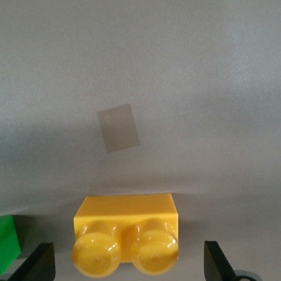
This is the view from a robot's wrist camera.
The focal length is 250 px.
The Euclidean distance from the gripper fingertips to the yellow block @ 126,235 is 2.0 cm.
